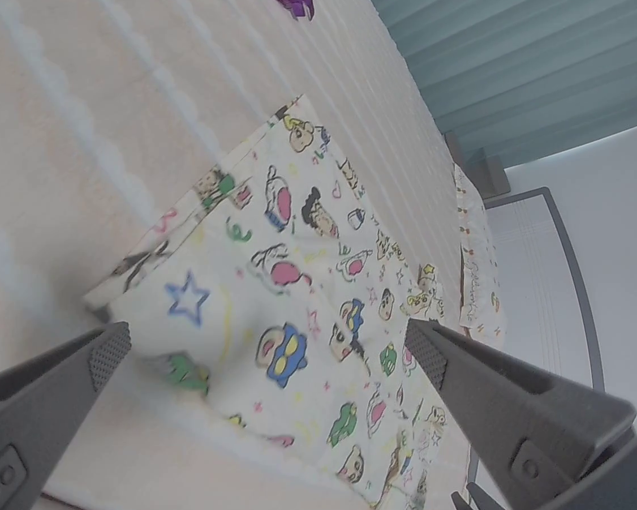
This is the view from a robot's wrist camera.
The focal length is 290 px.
real distance the point at column 259, row 423 to the point at column 156, row 288: 121 mm.
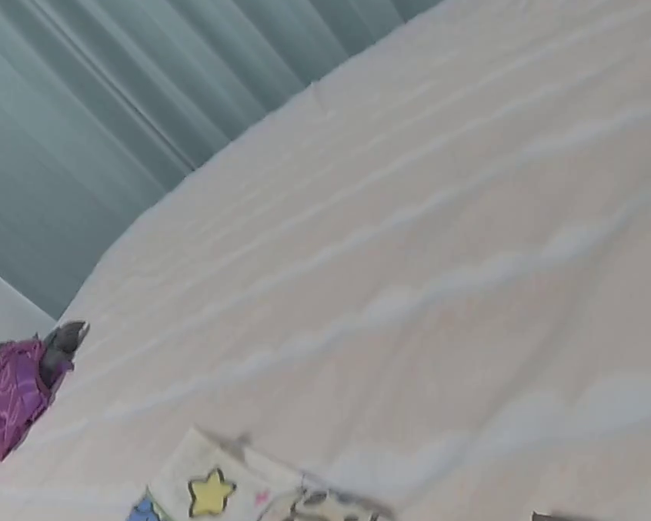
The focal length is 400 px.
real distance the point at column 240, row 384 to the point at column 21, row 15: 1822 mm.
